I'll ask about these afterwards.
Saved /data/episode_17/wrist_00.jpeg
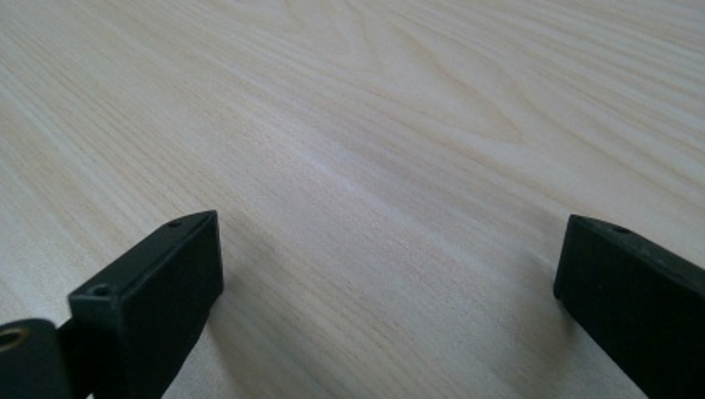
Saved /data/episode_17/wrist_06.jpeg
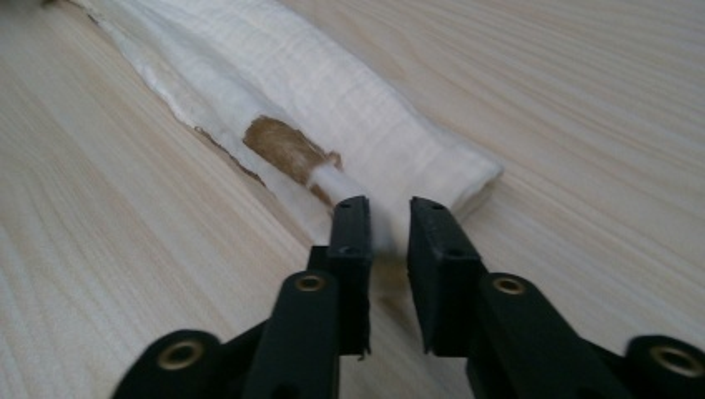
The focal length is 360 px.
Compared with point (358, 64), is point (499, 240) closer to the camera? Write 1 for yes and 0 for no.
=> 1
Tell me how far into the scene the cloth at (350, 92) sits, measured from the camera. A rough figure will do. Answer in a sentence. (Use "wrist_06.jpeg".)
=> The cloth at (350, 92) is at a depth of 15 centimetres.
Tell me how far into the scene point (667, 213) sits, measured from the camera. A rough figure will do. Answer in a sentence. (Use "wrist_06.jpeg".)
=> Measured from the camera, point (667, 213) is 14 centimetres away.
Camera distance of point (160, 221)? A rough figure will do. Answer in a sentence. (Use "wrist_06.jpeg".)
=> The camera is separated from point (160, 221) by 14 centimetres.
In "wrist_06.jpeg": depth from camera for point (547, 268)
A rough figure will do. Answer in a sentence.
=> From where the picture was taken, point (547, 268) is about 13 centimetres away.
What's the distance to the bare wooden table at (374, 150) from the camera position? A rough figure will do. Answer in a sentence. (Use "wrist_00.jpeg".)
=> The z-distance from the camera to the bare wooden table at (374, 150) is 12 centimetres.
